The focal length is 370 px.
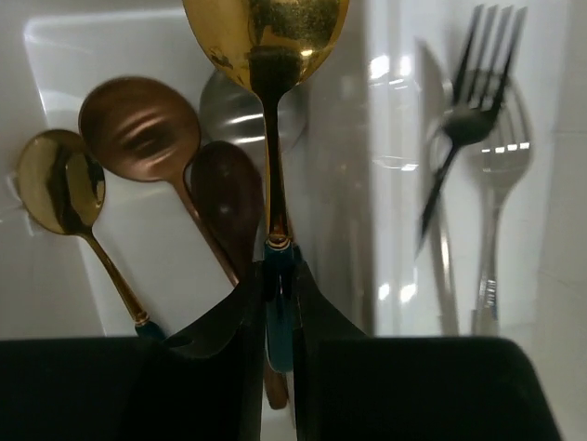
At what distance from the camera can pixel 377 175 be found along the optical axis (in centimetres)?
10.6

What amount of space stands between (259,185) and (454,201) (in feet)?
0.37

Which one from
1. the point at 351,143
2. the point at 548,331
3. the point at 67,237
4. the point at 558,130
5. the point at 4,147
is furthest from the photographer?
the point at 548,331

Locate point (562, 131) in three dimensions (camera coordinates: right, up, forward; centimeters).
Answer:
(14.9, 4.9, 20.1)

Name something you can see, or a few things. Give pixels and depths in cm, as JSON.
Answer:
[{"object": "brown spoon", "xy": [226, 196], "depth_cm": 17.1}, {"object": "silver fork", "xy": [498, 174], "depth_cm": 20.6}, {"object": "black fork", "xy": [460, 116], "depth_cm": 18.2}, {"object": "small gold spoon", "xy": [51, 182], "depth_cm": 15.1}, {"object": "copper spoon", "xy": [138, 122], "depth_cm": 15.3}]

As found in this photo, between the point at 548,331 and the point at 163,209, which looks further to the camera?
the point at 548,331

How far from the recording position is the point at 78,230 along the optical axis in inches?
6.56

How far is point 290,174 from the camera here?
0.19m

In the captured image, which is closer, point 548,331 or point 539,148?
point 539,148

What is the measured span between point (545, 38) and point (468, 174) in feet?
0.26

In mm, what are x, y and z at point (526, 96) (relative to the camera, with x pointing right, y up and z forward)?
(127, 68, 197)

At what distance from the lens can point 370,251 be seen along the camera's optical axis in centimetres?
11.6

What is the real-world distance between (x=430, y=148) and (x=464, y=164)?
0.081 ft

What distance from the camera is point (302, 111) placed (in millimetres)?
168

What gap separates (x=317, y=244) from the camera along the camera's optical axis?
19.5 centimetres

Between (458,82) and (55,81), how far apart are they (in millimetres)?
191

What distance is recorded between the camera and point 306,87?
0.16m

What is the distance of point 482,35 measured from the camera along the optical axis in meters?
0.18
